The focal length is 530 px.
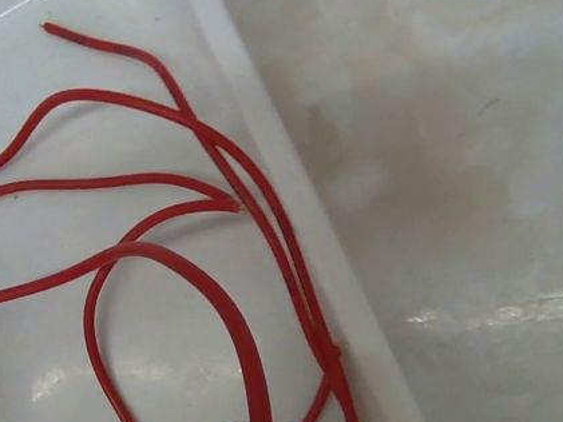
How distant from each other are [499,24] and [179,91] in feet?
0.303

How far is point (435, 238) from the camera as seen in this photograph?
0.151 metres

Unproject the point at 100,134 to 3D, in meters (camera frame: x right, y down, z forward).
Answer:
(-0.056, -0.024, 0.162)

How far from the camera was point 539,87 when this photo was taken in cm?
15.1

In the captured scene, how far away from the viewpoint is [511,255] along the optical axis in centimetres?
14.7

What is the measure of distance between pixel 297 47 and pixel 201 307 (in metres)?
0.082

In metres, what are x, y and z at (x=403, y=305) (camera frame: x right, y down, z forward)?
(0.034, 0.027, 0.150)

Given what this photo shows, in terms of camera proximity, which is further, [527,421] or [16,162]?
[16,162]

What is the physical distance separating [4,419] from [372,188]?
0.135 meters

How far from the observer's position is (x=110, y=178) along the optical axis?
0.524 ft

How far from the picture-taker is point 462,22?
0.155 meters

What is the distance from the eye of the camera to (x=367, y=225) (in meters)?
0.153

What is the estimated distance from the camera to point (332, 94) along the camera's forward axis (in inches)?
6.22

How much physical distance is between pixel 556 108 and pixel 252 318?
10.2cm

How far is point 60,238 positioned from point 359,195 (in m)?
0.092

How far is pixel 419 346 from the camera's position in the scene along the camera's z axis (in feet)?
0.486

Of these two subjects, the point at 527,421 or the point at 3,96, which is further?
the point at 3,96

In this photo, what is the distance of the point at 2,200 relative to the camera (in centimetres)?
16.4

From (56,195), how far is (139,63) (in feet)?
0.159

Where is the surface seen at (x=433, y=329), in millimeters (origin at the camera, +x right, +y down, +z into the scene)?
(43, 33, 148)
